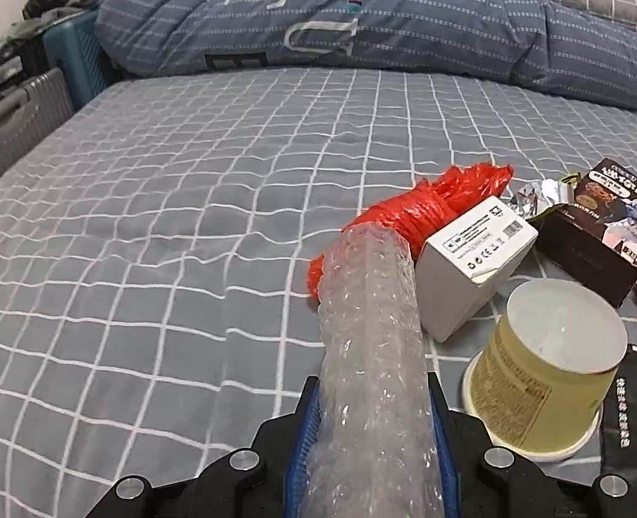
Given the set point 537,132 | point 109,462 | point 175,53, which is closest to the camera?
point 109,462

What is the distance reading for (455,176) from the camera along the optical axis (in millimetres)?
261

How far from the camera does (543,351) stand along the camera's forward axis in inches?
5.43

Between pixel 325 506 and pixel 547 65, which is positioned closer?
pixel 325 506

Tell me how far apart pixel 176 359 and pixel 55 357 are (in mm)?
105

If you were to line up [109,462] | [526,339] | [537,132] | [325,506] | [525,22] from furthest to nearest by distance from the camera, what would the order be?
[525,22], [537,132], [109,462], [526,339], [325,506]

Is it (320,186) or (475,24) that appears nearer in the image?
(320,186)

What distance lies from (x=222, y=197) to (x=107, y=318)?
0.161 meters

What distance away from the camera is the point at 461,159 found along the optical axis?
411 millimetres

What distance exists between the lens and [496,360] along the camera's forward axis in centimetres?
16.2

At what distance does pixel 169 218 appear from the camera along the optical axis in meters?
0.347

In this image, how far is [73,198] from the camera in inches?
16.24

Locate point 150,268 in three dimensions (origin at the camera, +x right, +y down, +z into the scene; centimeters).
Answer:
(-13.7, 0.5, 29.3)

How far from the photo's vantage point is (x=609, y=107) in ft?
2.094

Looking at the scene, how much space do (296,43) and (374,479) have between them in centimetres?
82.7

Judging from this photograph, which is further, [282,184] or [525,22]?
[525,22]

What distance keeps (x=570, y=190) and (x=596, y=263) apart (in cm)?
6.2

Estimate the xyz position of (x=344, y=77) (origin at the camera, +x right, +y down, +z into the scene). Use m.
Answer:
(0.042, -0.361, 0.700)

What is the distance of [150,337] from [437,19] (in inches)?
28.40

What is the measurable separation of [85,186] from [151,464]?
1.288ft

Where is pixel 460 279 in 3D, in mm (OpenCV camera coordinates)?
(74, 10, 192)

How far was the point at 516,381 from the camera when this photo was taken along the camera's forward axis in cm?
14.9

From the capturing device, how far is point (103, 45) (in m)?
0.780
